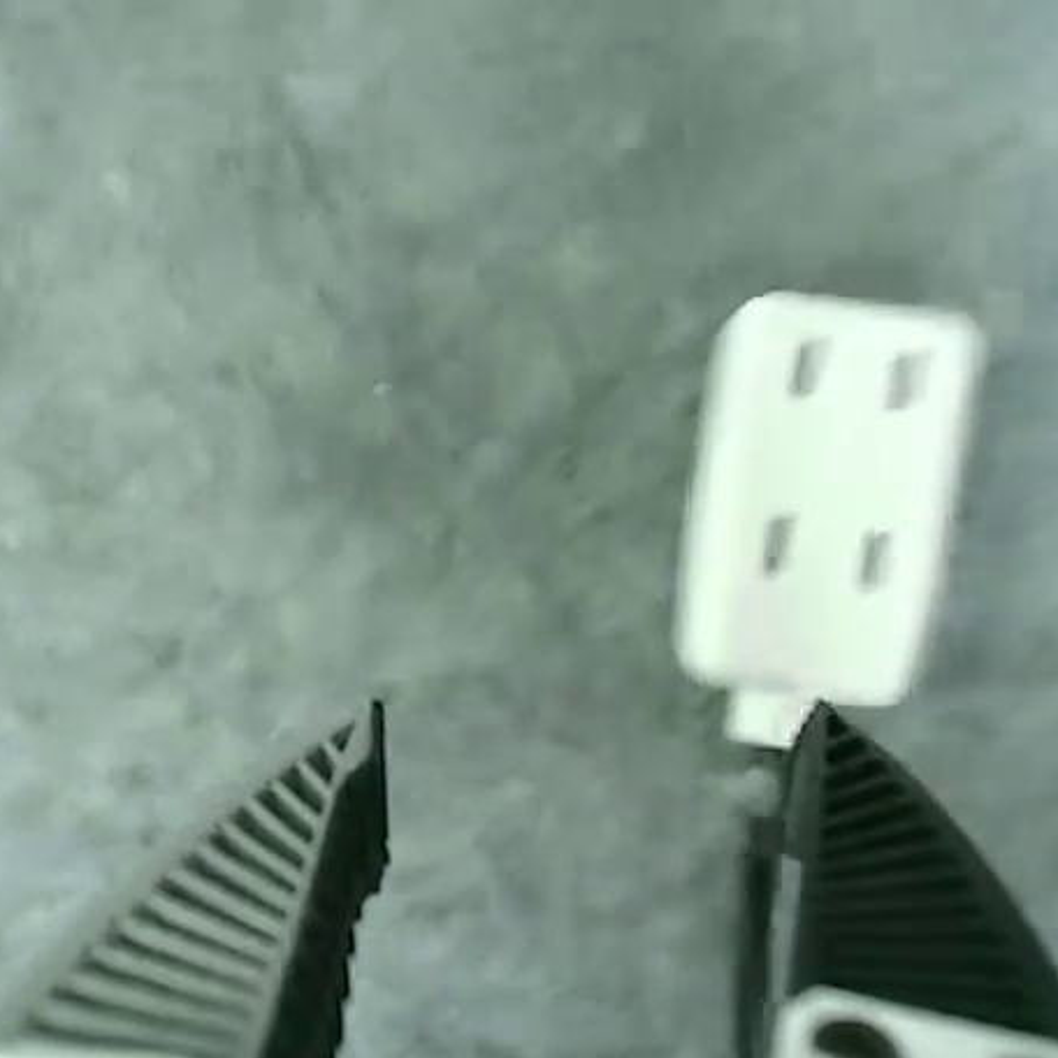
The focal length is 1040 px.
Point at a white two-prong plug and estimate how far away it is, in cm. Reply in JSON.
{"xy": [841, 400], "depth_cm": 12.8}
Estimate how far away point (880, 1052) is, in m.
0.08
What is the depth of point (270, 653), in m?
0.15
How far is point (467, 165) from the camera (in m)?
0.14
